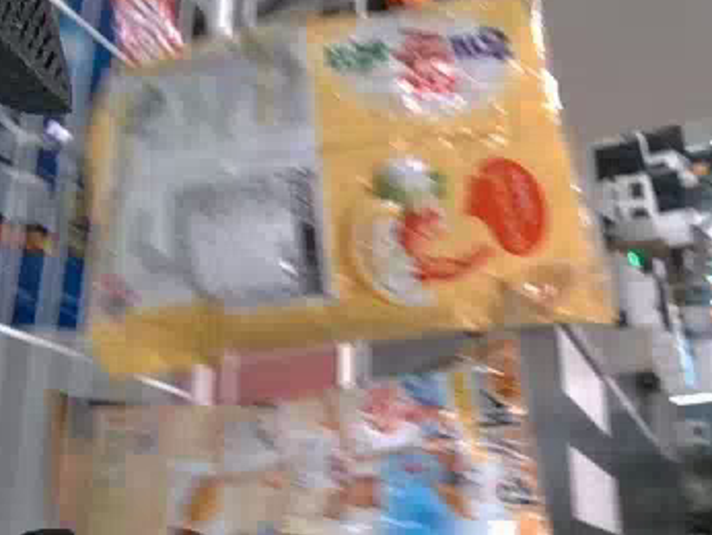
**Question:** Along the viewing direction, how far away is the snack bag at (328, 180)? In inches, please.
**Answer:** Its depth is about 13.9 inches.

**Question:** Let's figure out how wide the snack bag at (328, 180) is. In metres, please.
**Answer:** My estimate is 0.154 metres.

